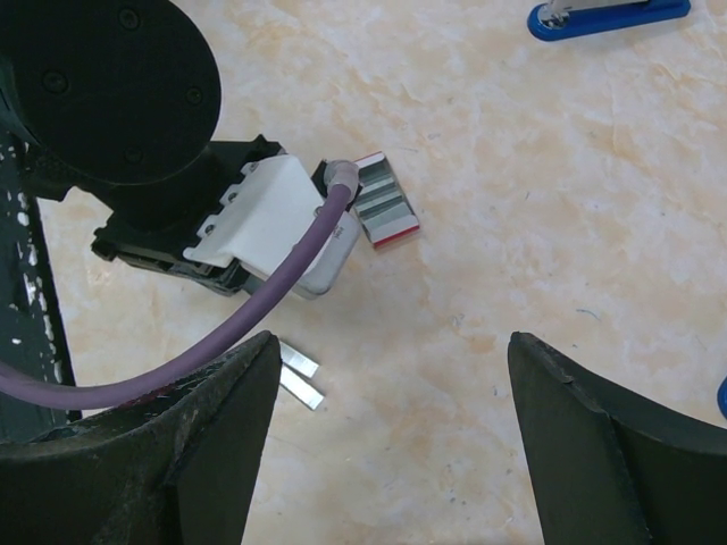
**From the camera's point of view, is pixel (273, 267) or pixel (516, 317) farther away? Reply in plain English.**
It's pixel (516, 317).

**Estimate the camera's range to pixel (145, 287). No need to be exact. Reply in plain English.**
Somewhere near 378 mm.

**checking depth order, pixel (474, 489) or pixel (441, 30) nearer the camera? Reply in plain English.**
That would be pixel (474, 489).

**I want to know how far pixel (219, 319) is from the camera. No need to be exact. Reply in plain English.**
Its depth is about 367 mm.

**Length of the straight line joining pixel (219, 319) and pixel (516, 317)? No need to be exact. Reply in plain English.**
Close to 217 mm.

